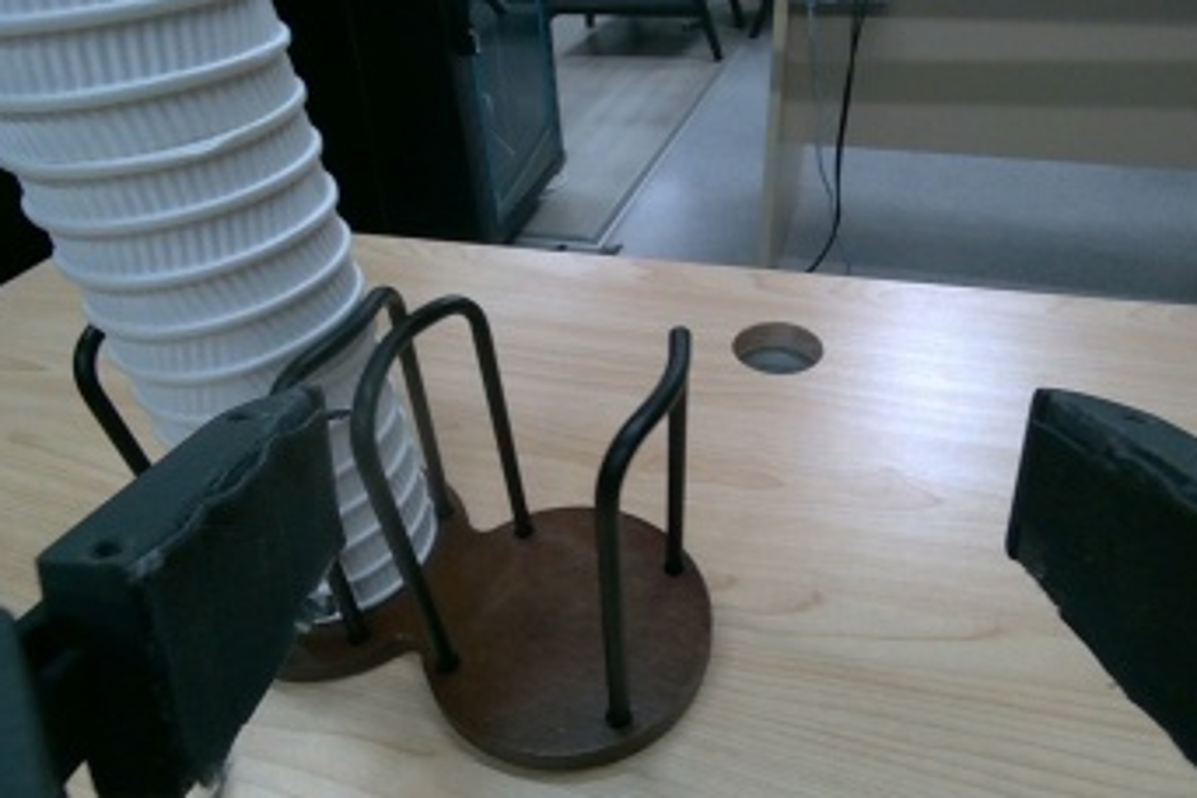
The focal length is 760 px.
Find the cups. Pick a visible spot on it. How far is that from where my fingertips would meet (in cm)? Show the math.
Where the fingertips would meet: at (670, 435), depth ≈ 11.2 cm
Cups: at (169, 187), depth ≈ 18.5 cm
Forward = object depth - fingertip depth = 18.5 - 11.2 = 7.3 cm
Right of the fingertips ≈ -11.7 cm
Down from the fingertips ≈ -5.5 cm
Total distance = √(forward² + right² + down²) = √(7.3² + (-11.7)² + (-5.5)²) = 14.8 cm
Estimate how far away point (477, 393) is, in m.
0.409
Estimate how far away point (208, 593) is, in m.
0.069
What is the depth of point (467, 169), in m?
1.592
